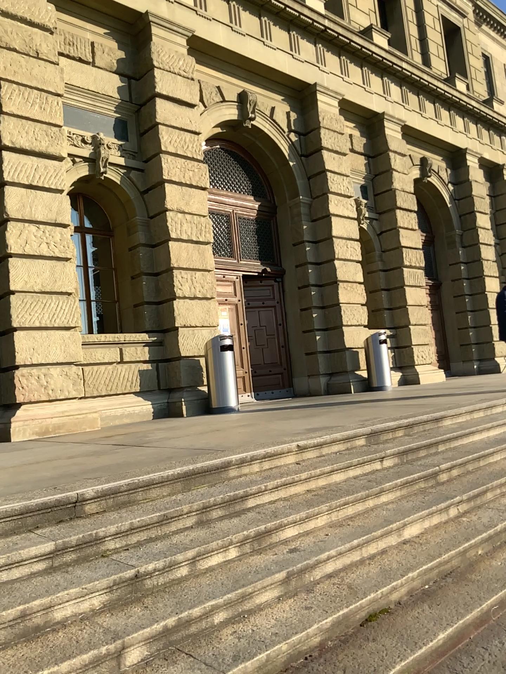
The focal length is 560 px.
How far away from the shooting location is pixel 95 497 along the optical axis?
317 cm

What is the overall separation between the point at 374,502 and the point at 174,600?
173cm

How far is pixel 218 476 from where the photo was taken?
12.3 ft

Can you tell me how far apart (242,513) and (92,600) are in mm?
1124

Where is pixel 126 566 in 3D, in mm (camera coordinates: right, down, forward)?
(-598, 1130, 2664)

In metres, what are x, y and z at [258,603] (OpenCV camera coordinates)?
(0.03, 1.28, 2.62)

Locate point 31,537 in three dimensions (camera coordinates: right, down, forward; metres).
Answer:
(-1.08, 1.02, 2.74)

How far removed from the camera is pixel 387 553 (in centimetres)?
322

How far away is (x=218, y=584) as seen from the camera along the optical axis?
8.79 ft

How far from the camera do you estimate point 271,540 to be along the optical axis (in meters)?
3.12

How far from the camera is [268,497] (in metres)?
3.59

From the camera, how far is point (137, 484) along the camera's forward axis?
11.3 feet

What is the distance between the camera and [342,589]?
2830 millimetres

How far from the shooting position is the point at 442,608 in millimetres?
2758
